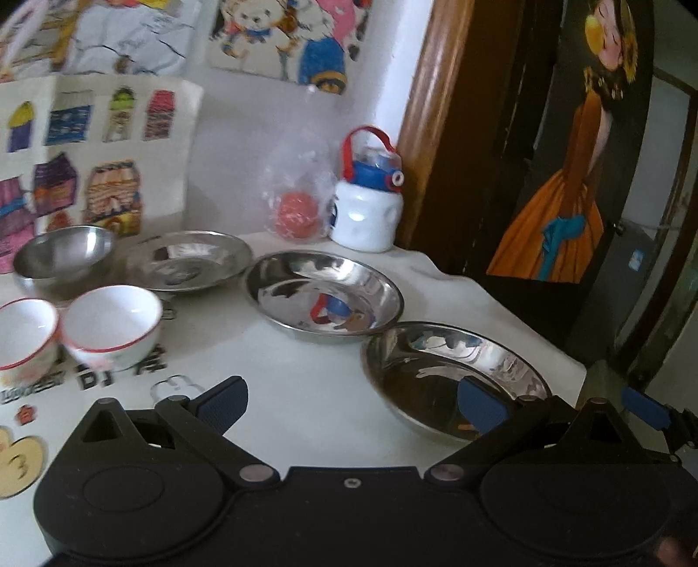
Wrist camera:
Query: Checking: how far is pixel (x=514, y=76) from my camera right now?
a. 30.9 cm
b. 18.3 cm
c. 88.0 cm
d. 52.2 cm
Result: d
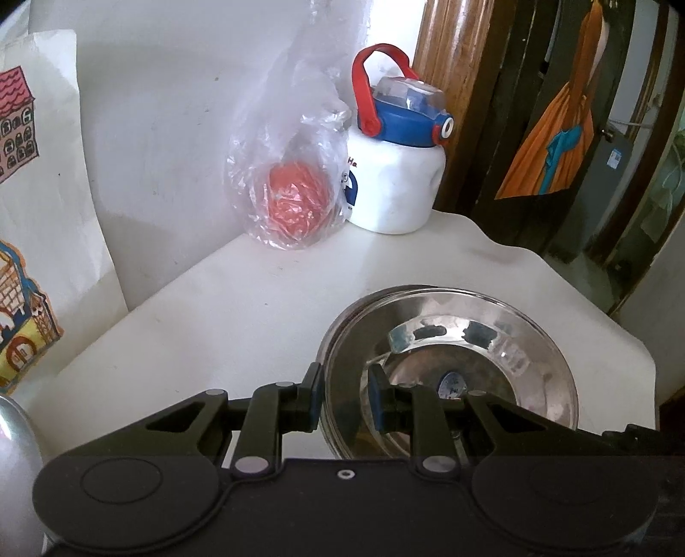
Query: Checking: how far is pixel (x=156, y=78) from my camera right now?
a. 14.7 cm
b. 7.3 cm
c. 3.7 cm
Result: a
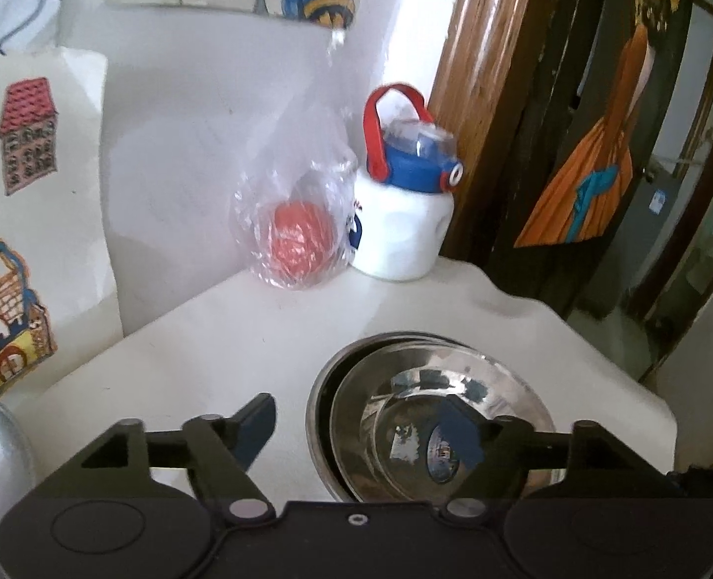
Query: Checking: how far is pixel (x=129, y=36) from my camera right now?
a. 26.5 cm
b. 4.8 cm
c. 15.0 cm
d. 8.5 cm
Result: c
